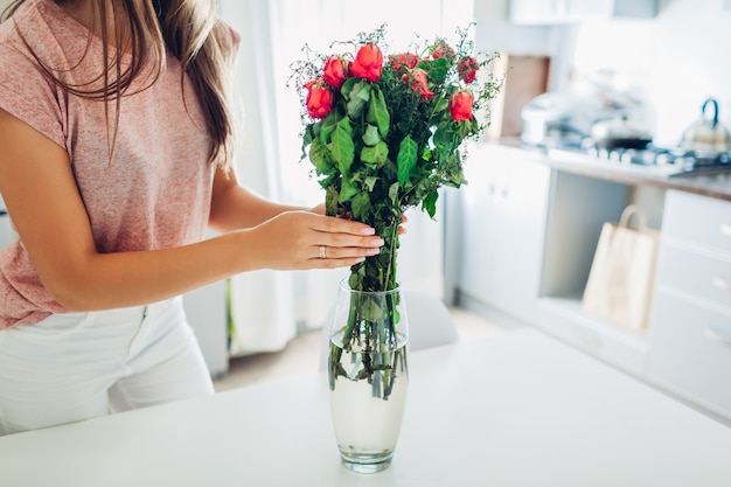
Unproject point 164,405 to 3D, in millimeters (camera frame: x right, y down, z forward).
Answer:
(-313, 253, 1019)

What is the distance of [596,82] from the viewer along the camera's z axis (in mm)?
3248

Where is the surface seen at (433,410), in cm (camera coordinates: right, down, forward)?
(11, 26, 102)

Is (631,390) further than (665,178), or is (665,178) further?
(665,178)

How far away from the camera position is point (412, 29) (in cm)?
294

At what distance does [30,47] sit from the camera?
90cm

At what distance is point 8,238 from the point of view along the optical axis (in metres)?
2.01

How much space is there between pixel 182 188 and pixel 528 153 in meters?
2.08

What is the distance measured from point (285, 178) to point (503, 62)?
1288mm

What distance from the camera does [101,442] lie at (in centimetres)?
93

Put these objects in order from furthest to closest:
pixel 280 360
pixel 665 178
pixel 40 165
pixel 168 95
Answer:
pixel 280 360 → pixel 665 178 → pixel 168 95 → pixel 40 165

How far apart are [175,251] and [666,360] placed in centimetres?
207

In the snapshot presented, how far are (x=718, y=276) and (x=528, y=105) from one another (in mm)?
1361

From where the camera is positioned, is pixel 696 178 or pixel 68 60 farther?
pixel 696 178

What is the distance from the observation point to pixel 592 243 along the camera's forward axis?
305 centimetres

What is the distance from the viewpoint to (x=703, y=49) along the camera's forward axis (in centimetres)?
277

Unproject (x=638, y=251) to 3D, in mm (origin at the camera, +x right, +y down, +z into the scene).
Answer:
(1079, 32, 2590)

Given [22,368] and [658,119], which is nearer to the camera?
[22,368]

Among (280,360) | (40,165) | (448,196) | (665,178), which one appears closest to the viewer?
(40,165)

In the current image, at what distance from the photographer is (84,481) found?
2.75 feet

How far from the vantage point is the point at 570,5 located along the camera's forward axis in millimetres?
2975

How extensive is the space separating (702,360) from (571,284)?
0.84 m

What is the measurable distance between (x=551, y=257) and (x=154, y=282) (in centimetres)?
231
